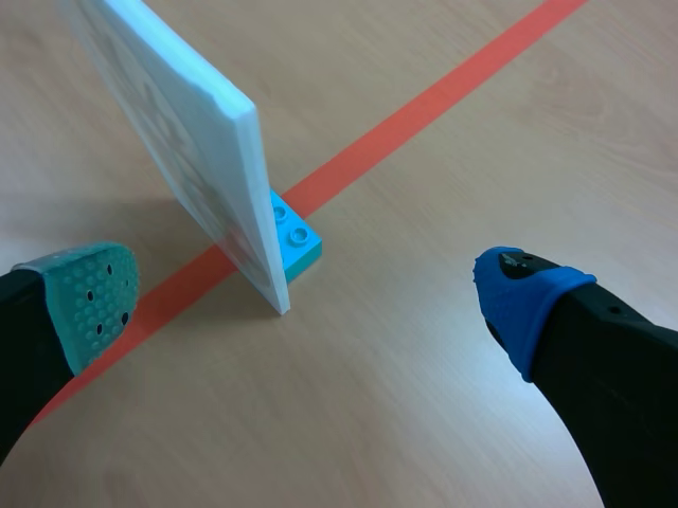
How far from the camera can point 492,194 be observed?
0.242m

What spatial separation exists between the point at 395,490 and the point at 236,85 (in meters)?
0.255

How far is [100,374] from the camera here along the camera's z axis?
8.02 inches

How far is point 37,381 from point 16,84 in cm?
28.4

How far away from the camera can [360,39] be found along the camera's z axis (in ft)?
0.953

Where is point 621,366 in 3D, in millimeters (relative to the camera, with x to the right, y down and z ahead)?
(46, 19, 68)

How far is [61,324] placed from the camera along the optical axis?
0.089 m

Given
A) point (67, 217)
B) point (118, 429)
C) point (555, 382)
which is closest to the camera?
point (555, 382)

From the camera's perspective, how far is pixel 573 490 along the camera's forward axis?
0.184m

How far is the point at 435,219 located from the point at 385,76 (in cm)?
11.0

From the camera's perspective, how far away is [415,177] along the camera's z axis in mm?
247

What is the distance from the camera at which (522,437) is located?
0.192 meters

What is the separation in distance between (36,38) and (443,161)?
0.981ft

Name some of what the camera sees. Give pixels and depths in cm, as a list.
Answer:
- small turquoise brick (291,238): 20.3 cm

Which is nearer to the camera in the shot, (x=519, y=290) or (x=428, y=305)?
(x=519, y=290)

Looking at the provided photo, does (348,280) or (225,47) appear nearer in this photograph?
(348,280)

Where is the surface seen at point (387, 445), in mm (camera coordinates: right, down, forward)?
(19, 90, 191)

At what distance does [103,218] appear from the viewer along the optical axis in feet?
0.778
